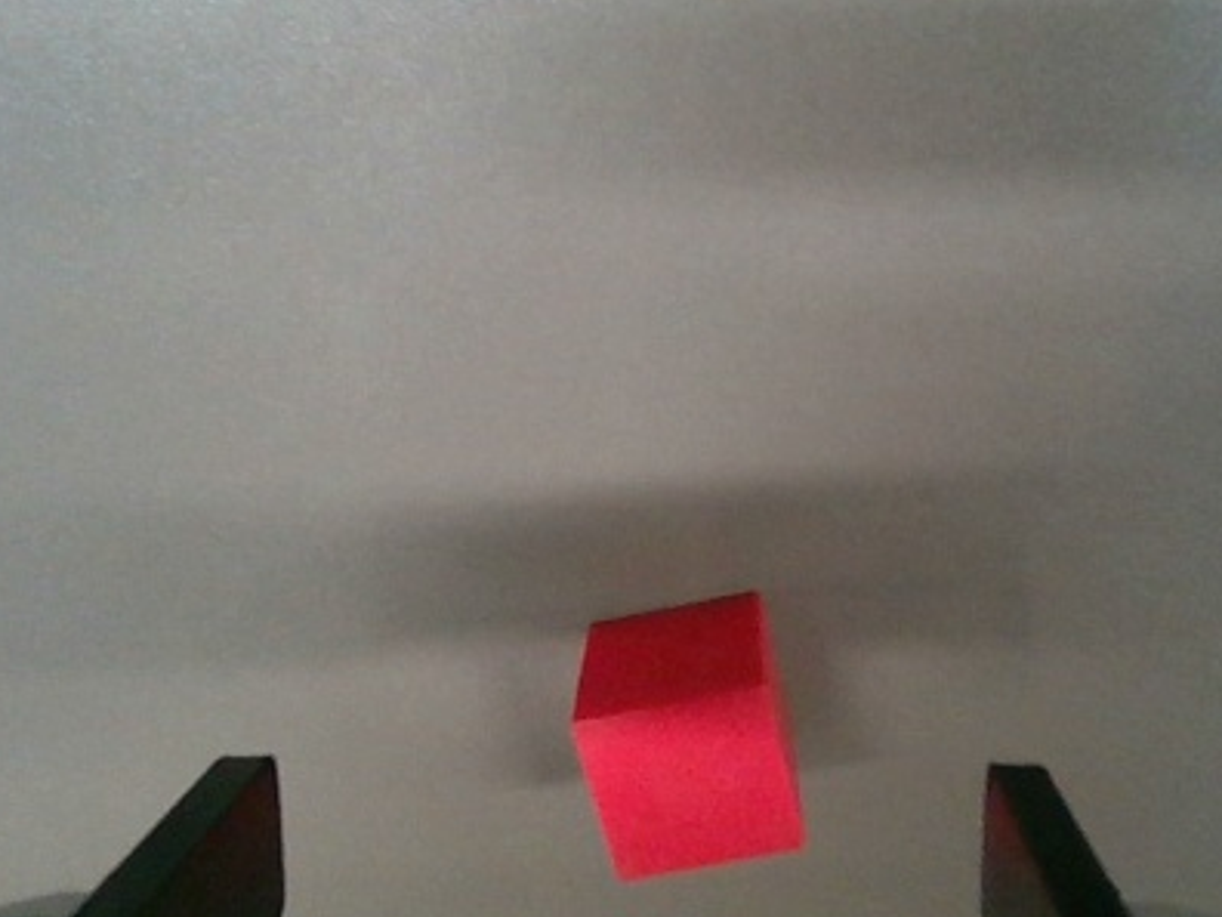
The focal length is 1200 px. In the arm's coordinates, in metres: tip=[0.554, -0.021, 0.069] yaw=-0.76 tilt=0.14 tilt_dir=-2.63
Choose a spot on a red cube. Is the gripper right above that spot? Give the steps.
Red cube: pixel (677, 720)
Going straight down, the gripper lands at: (653, 734)
Error right in the image ≈ 0.004 m
Error up in the image ≈ 0.003 m
Image right, in the arm's axes = (cos(yaw), sin(yaw)) = (cos(-0.76), sin(-0.76)) = (0.725, -0.689)
Image up, in the arm's axes = (-sin(yaw), cos(yaw)) = (0.689, 0.725)
Move = error right * image right + error up * image up = 0.004 * (0.725, -0.689) + 0.003 * (0.689, 0.725) = (0.005, -0.001) m
Goal = tip + move = (0.554, -0.021) + (0.005, -0.001) = (0.559, -0.022) m
Distance to move = sqrt(0.005^2 + (-0.001)^2) = 0.005 m
Lined up (within 0.02 m)? 0.005 < 0.02, so yes
